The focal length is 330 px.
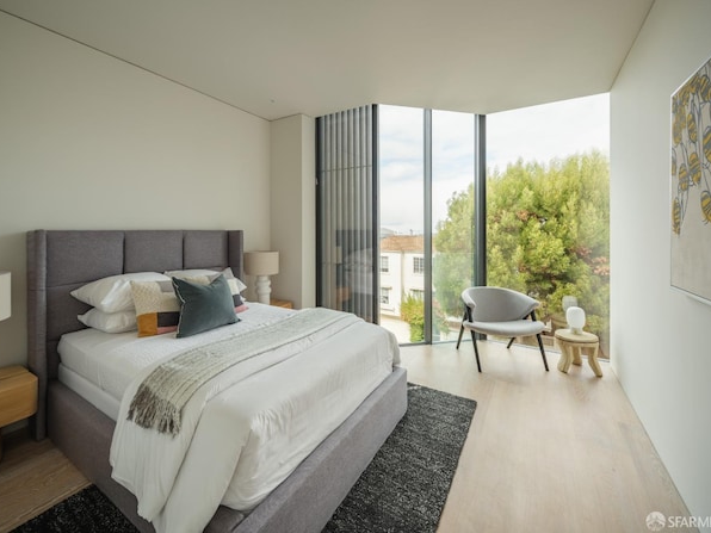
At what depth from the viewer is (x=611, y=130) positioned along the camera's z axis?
3216 millimetres

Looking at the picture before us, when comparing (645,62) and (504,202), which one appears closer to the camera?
(645,62)

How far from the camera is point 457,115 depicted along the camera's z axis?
13.0ft

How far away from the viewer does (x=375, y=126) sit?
3848 millimetres

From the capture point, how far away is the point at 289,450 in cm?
136

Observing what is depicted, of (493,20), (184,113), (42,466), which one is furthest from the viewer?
(184,113)

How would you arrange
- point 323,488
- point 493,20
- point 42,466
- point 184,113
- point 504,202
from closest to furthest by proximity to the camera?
point 323,488 → point 42,466 → point 493,20 → point 184,113 → point 504,202

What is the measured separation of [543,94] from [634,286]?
78.8 inches

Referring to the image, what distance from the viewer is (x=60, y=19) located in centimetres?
213

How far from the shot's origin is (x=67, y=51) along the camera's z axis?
2.33 m

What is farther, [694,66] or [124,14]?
[124,14]

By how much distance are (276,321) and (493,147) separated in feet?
10.5

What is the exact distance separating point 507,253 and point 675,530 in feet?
9.09

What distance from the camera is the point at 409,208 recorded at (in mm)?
3993

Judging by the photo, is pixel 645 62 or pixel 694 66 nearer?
pixel 694 66

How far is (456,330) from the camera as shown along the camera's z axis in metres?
4.11

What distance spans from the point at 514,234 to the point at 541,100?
1391mm

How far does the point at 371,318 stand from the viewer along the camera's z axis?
156 inches

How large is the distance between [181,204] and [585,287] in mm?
4175

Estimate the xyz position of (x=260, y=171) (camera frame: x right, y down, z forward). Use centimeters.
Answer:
(-114, -114, 396)

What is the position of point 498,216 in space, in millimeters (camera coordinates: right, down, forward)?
(1656, -584, 3959)

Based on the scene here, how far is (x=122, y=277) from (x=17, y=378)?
81cm

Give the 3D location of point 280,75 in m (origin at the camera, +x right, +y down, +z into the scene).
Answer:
(-0.67, -1.69, 2.95)
